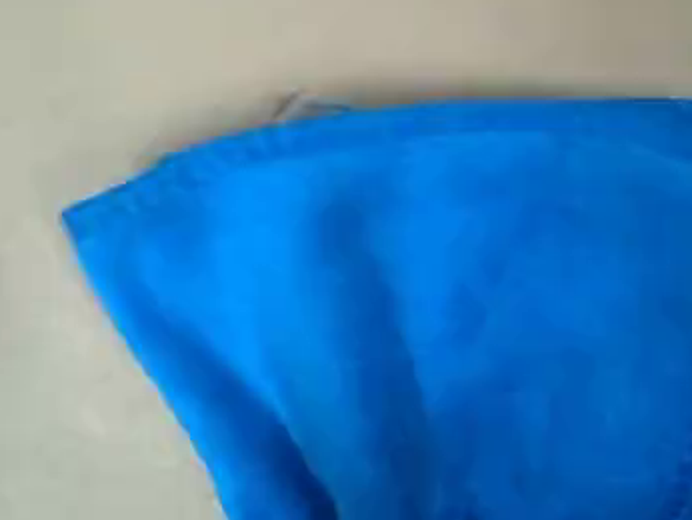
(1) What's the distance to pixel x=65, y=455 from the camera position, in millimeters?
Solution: 173 millimeters
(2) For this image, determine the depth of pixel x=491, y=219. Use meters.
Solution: 0.136 meters
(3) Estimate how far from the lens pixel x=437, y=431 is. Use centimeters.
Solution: 14.0 centimeters
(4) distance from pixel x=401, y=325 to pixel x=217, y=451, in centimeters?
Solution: 4.3 centimeters
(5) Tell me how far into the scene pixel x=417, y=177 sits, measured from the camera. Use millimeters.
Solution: 136 millimeters
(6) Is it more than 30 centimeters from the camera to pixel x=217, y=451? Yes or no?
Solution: no
